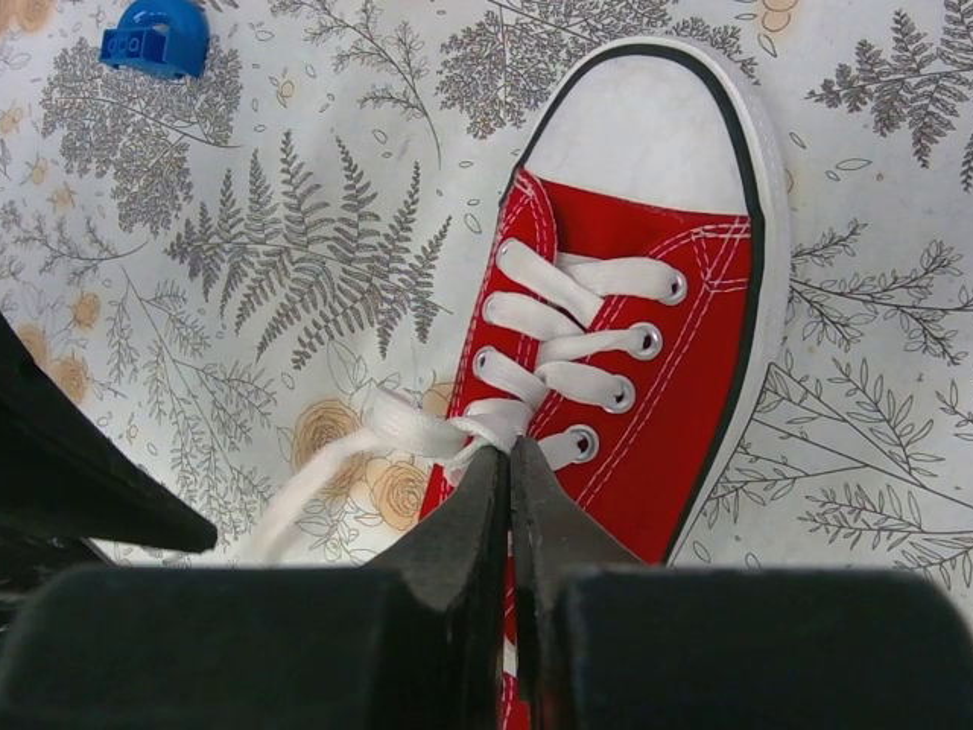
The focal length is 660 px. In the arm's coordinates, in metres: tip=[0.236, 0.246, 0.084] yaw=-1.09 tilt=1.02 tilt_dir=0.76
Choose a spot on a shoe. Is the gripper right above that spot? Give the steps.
Shoe: pixel (622, 345)
Going straight down, the gripper lands at: (611, 444)
Error right in the picture ≈ 0.017 m
Error up in the picture ≈ 0.027 m
Picture right, in the arm's axes = (cos(yaw), sin(yaw)) = (cos(-1.09), sin(-1.09)) = (0.462, -0.887)
Picture up, in the arm's axes = (-sin(yaw), cos(yaw)) = (0.887, 0.462)
Move = error right · picture right + error up · picture up = 0.017 · (0.462, -0.887) + 0.027 · (0.887, 0.462) = (0.032, -0.003) m
New position = tip + move = (0.236, 0.246) + (0.032, -0.003) = (0.268, 0.243) m
Distance to move = √(0.032² + (-0.003)²) = 0.032 m
Lined up (within 0.02 m)? 0.032 ≥ 0.02, so no
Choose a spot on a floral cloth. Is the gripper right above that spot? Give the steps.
Floral cloth: pixel (224, 227)
Going straight down, the gripper lands at: (611, 444)
Error right in the picture ≈ -0.181 m
Error up in the picture ≈ 0.098 m
Picture right, in the arm's axes = (cos(yaw), sin(yaw)) = (cos(-1.09), sin(-1.09)) = (0.462, -0.887)
Picture up, in the arm's axes = (-sin(yaw), cos(yaw)) = (0.887, 0.462)
Move = error right · picture right + error up · picture up = -0.181 · (0.462, -0.887) + 0.098 · (0.887, 0.462) = (0.003, 0.206) m
New position = tip + move = (0.236, 0.246) + (0.003, 0.206) = (0.239, 0.452) m
Distance to move = √(0.003² + 0.206²) = 0.206 m
Lined up (within 0.02 m)? 0.206 ≥ 0.02, so no
